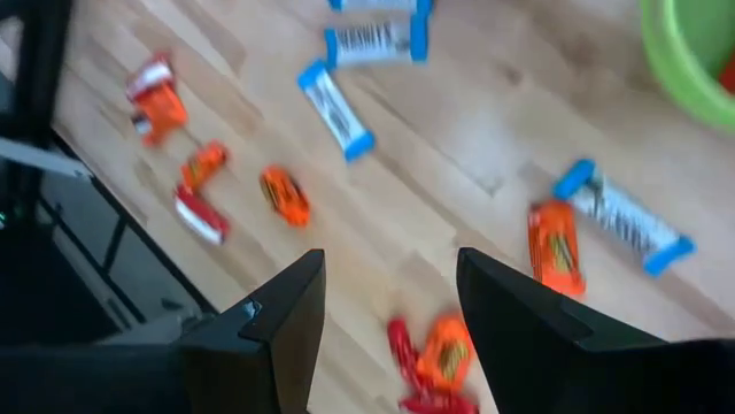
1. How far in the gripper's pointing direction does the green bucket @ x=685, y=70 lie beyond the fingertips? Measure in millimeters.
72 millimeters.
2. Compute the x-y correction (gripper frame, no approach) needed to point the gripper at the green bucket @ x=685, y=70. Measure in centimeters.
Right by 13 centimeters / up by 5 centimeters.
